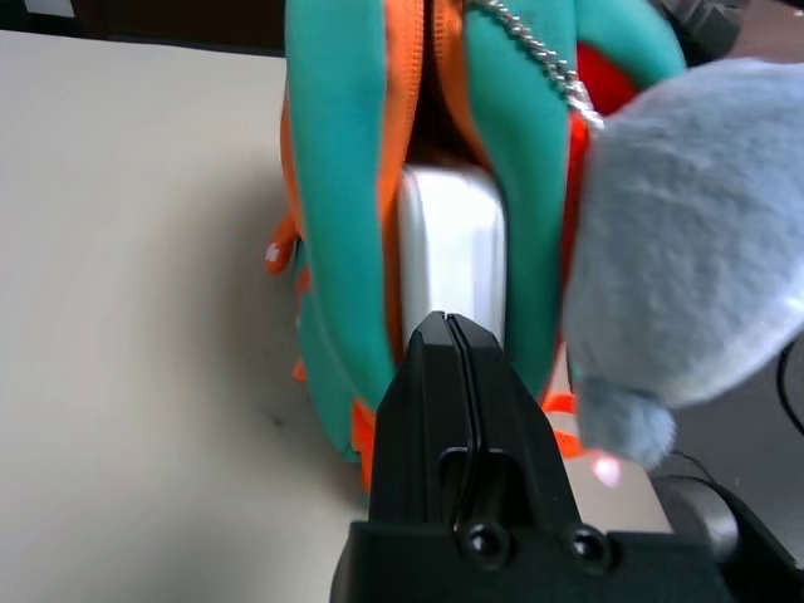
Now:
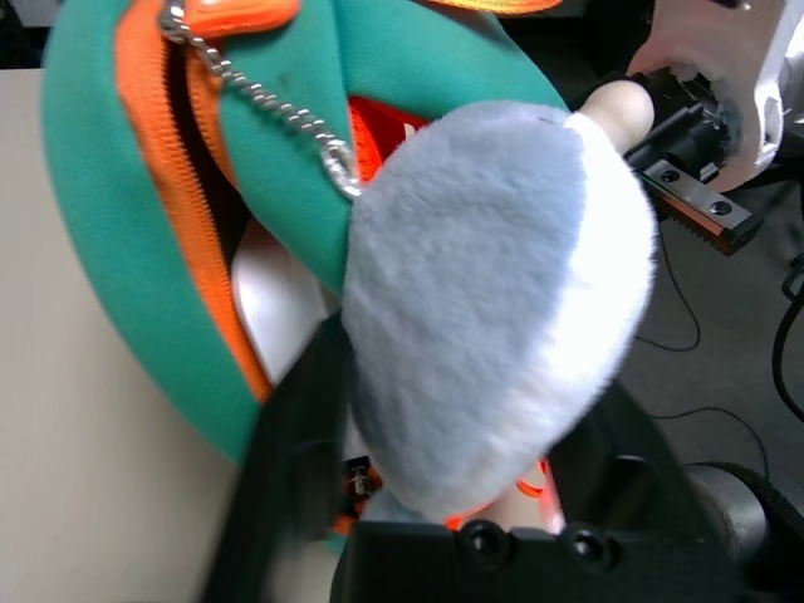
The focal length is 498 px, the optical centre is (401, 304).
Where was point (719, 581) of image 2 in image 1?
on the gripper
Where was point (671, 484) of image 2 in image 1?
on the gripper
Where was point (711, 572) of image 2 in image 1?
on the gripper
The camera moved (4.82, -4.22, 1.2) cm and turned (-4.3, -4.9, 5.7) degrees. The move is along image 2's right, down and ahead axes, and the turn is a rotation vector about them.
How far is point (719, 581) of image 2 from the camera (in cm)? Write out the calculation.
In image 1: it moves with the camera, so can't triangulate
Depth by eye ≈ 6.0 cm
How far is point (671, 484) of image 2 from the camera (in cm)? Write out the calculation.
In image 1: it moves with the camera, so can't triangulate
Depth by eye ≈ 7.5 cm
